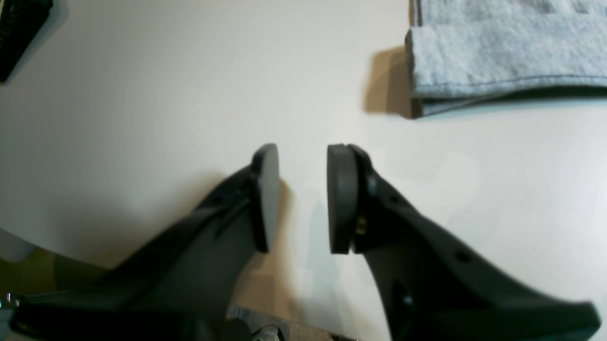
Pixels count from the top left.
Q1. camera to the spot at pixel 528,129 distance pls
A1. Approximately 131 millimetres.

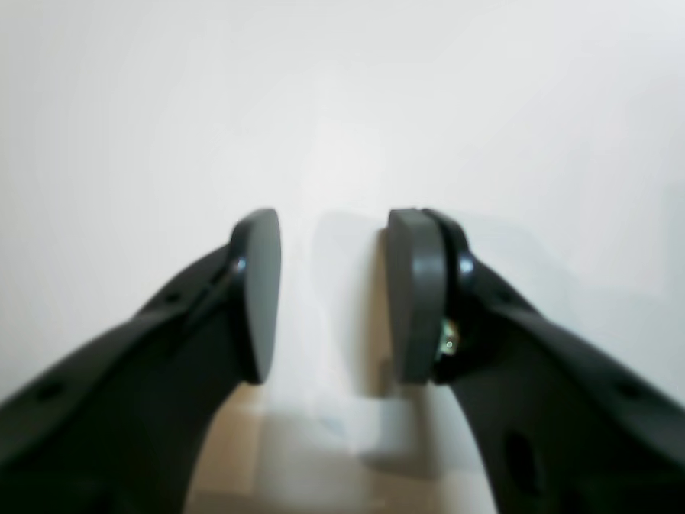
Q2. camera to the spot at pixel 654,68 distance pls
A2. Approximately 100 millimetres.

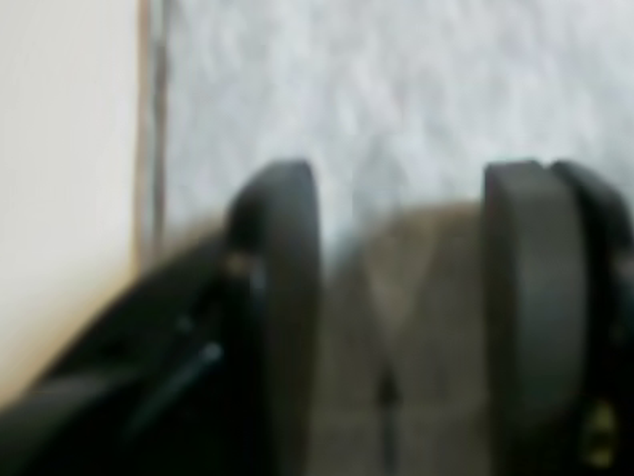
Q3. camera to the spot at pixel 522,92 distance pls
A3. Approximately 127 millimetres.

